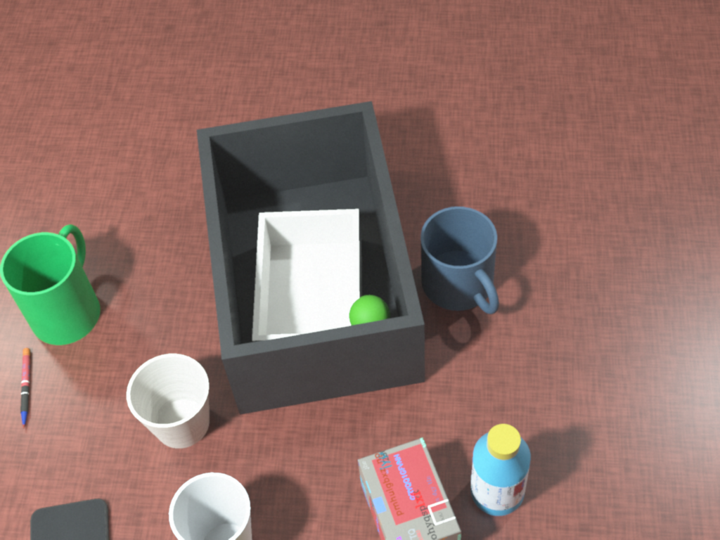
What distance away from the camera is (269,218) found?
48.45 inches

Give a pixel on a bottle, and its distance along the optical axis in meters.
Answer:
[500,470], 1.010 meters

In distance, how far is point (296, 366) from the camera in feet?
3.604

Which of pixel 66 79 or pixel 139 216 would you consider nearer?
pixel 139 216

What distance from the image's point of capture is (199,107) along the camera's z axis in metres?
1.410

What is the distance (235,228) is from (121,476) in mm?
324

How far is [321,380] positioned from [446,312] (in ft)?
0.575

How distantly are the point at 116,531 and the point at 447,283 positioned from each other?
0.426 metres

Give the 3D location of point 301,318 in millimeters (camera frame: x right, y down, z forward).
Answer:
(-65, 54, 1218)

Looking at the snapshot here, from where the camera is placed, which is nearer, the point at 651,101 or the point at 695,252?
the point at 695,252

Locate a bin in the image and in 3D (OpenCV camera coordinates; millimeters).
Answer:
(306, 272), at (-61, 3, 1252)

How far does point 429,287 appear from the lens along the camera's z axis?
120.9 centimetres

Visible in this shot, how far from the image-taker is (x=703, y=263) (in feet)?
4.054

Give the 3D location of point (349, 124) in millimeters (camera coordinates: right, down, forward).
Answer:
(-12, -165, 1246)

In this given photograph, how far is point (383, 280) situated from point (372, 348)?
6.45 inches

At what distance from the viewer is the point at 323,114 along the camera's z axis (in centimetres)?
123.2

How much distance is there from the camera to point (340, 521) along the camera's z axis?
1.091 metres

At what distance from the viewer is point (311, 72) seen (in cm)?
143.4

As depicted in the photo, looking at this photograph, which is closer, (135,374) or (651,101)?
(135,374)
